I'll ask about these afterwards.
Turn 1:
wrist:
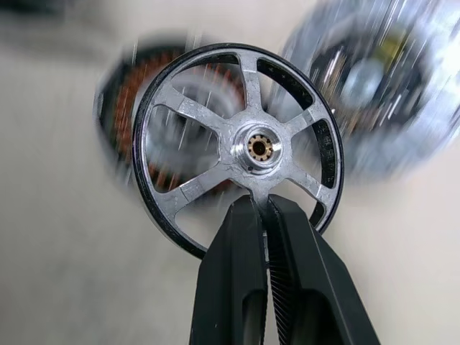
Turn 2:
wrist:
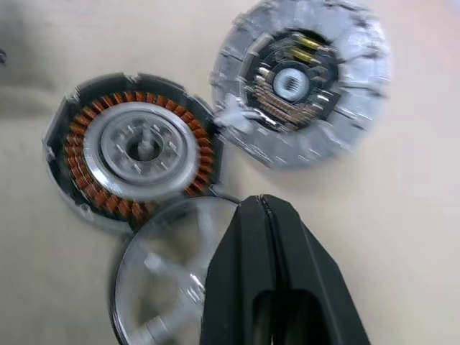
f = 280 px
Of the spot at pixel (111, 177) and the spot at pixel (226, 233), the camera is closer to the spot at pixel (226, 233).
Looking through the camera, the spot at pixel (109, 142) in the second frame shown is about 5.9 in away.
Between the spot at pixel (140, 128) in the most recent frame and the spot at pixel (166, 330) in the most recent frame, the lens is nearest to the spot at pixel (166, 330) in the most recent frame.
